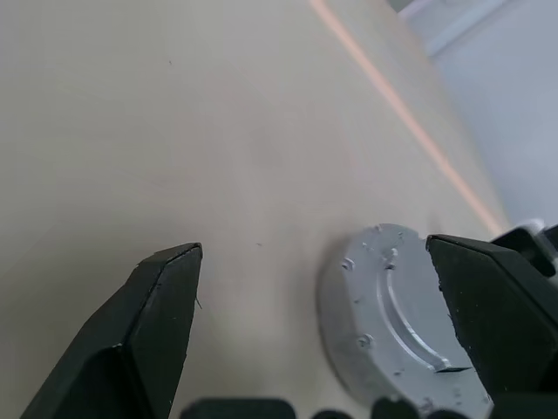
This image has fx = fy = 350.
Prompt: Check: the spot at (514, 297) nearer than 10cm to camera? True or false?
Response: True

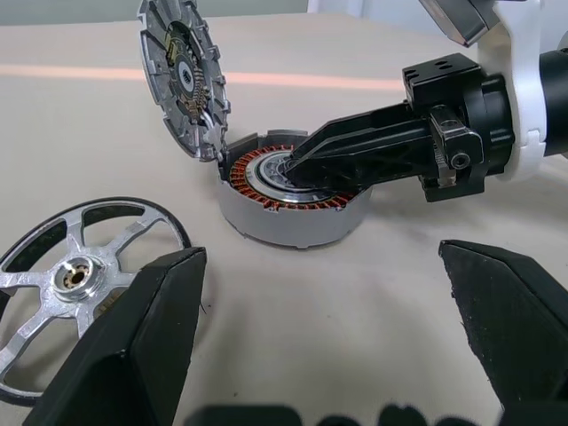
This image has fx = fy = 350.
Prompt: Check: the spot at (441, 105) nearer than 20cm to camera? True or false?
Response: True

